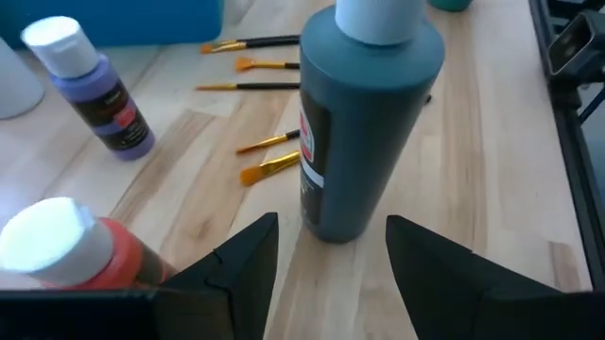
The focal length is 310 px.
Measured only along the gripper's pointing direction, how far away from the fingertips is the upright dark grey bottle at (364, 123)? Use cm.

Roughly 0.7cm.

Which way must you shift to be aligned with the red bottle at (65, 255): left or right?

Left!

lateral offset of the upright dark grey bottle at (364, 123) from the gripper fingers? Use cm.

Around 1.0cm to the right.

